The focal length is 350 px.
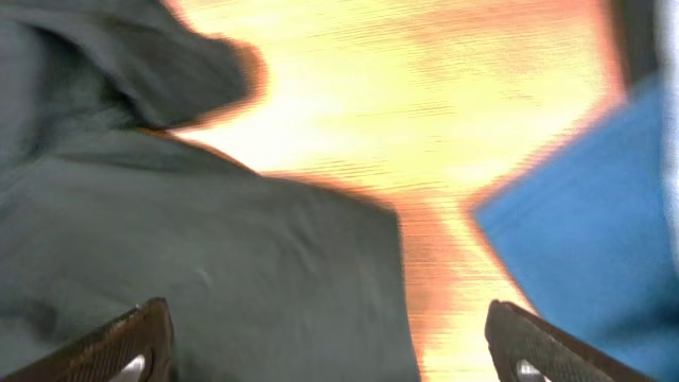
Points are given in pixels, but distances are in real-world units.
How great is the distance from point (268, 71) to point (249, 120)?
3.8 centimetres

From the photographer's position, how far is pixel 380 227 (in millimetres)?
239

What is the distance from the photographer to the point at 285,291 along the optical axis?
0.248 m

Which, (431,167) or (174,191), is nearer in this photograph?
(431,167)

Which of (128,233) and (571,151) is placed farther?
(128,233)

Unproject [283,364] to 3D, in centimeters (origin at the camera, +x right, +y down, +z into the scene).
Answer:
(-3.8, 12.7, 24.9)

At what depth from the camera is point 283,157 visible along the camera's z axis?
250 mm

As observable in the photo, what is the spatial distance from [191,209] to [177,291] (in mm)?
64

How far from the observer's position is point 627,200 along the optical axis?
0.211 m

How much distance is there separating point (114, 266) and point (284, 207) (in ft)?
0.487

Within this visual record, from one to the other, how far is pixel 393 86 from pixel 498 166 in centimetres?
8.8

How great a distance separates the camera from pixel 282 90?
25.0 cm

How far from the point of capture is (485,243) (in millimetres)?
228

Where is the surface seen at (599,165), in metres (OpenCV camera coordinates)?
(0.166, -0.016, 0.214)

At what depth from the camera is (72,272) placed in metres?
0.276

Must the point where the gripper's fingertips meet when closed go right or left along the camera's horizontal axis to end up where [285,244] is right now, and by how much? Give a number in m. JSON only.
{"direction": "left", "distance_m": 0.036}

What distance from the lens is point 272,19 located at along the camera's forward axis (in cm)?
25.2

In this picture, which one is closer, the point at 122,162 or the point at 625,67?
the point at 625,67

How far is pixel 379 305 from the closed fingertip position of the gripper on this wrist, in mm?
153

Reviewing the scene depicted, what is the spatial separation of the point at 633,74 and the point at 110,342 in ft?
0.953

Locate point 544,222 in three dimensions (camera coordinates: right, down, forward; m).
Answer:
(0.134, 0.021, 0.220)

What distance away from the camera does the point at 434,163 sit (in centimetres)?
23.3

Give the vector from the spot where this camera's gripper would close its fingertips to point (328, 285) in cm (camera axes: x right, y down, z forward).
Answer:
(-0.5, 3.3, 14.9)

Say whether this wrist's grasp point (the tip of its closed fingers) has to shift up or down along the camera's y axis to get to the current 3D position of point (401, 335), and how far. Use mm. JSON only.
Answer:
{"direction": "down", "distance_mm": 66}

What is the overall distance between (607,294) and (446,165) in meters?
0.128
